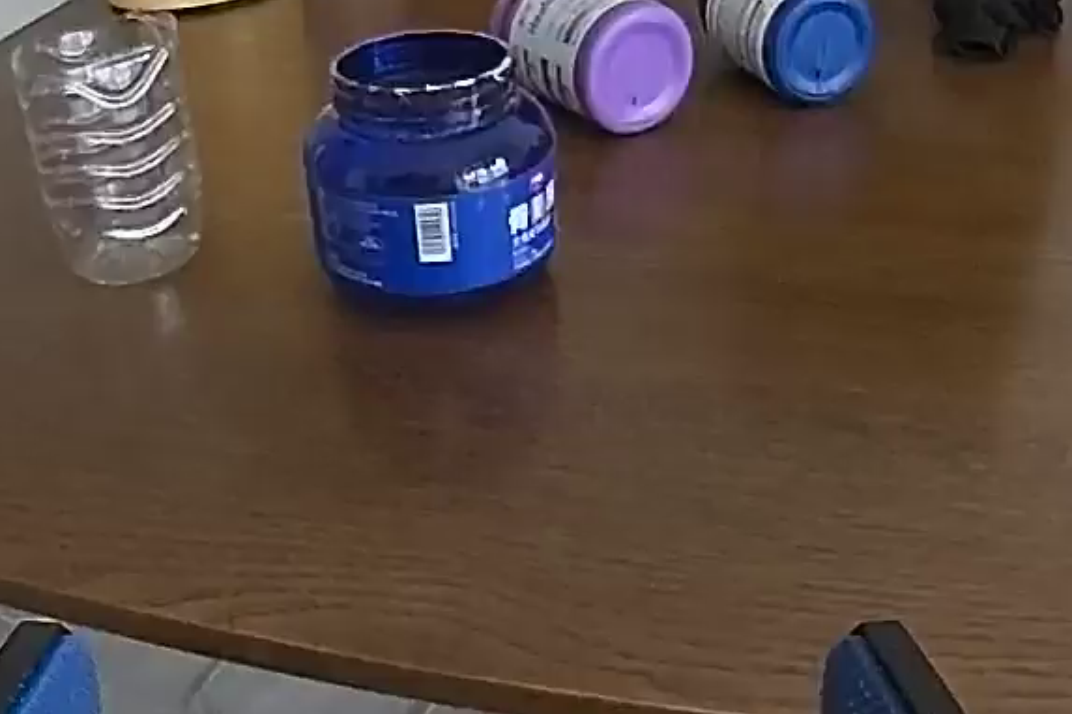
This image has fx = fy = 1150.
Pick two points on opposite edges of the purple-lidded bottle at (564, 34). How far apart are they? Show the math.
True size ~ 9.9 cm
Edges: (498, 3), (686, 91)
Size in pixels = sqrt((686 - 498)**2 + (91 - 3)**2) = 208 px
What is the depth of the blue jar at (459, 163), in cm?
38.8
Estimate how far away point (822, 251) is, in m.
0.42
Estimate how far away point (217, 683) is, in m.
1.16
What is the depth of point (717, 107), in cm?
54.5
